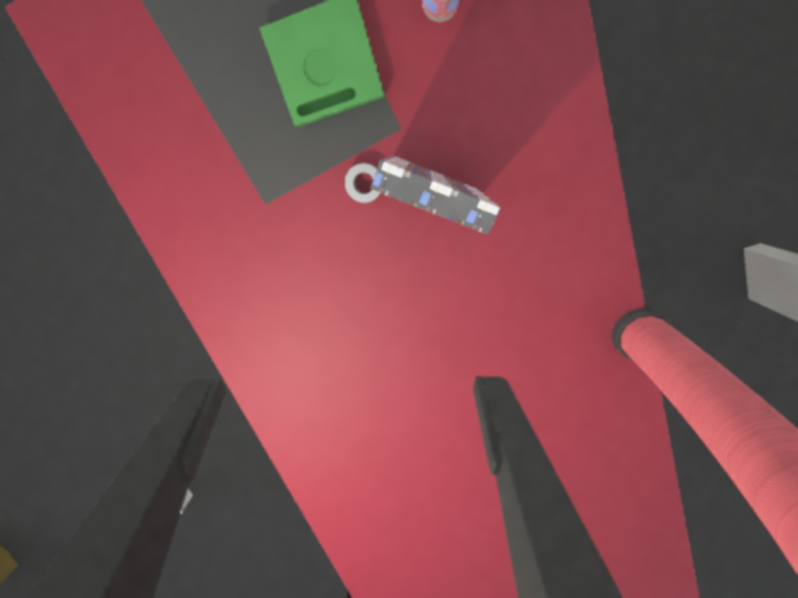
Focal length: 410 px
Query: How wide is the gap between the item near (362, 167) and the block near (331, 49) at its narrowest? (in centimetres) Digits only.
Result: 7.5
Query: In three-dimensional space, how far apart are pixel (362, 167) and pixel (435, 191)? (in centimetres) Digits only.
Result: 20.8
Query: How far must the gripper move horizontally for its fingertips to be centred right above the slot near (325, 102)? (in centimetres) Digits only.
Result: 16.7
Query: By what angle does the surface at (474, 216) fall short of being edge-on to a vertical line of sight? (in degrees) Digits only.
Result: 90
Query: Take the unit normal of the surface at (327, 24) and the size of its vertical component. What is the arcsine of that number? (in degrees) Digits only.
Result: 90
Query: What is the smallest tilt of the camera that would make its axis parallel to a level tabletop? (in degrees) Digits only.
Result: 69
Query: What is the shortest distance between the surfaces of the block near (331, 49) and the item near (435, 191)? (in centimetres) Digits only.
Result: 7.9
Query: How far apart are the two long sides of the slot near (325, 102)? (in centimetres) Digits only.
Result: 1.6
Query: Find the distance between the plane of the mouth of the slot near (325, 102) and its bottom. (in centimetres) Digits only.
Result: 1.9
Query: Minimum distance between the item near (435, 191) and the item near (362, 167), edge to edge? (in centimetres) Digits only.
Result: 0.6
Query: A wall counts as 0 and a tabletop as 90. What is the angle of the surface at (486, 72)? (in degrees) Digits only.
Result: 90
